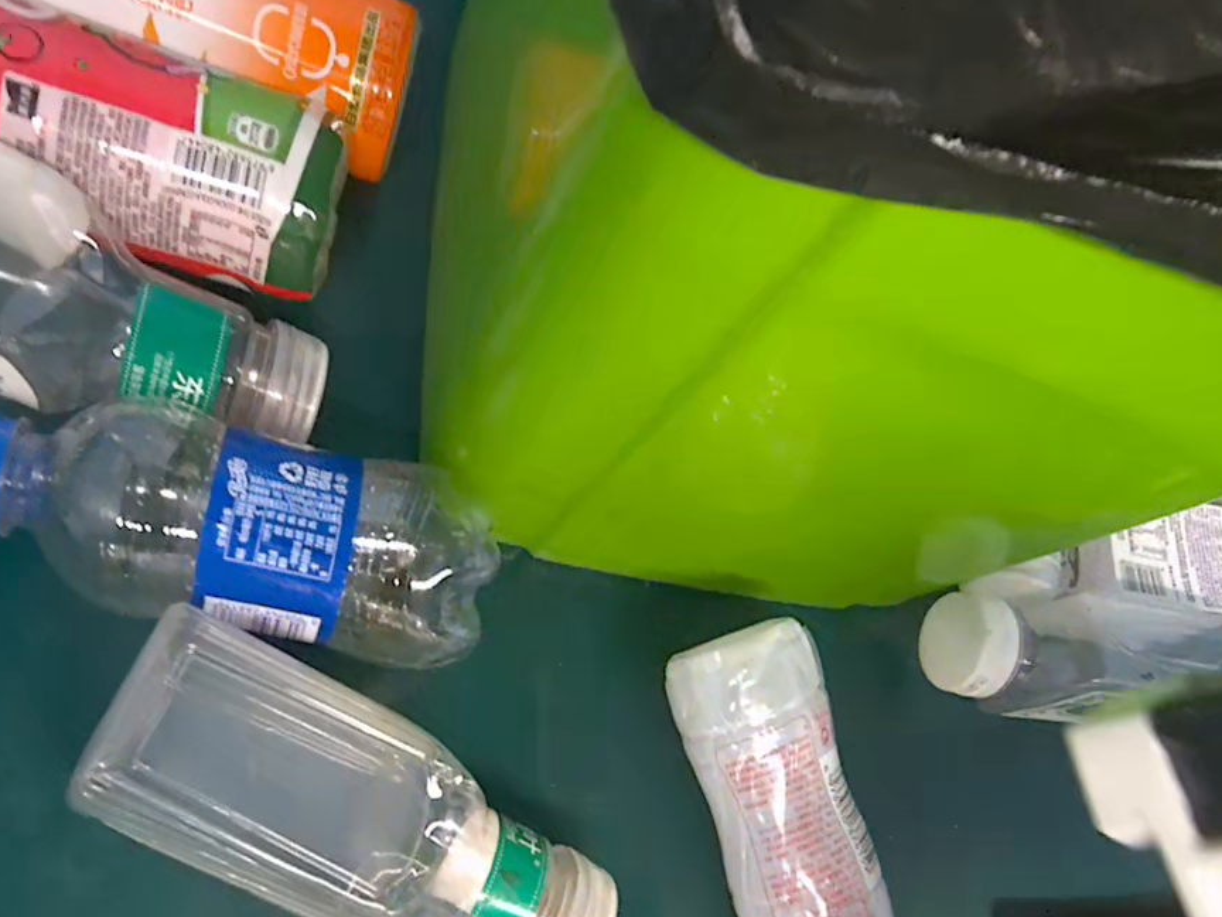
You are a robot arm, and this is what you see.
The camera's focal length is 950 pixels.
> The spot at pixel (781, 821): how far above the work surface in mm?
55
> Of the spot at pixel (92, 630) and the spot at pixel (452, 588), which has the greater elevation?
spot at pixel (452, 588)
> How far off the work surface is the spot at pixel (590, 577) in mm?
0
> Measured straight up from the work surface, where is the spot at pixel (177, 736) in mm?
61
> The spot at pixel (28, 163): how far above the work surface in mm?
56
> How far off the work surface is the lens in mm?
329
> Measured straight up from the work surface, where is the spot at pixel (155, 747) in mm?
61
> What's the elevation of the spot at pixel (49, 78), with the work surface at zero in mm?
60
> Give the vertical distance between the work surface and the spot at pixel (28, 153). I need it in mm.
49
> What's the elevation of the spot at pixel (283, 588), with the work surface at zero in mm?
51
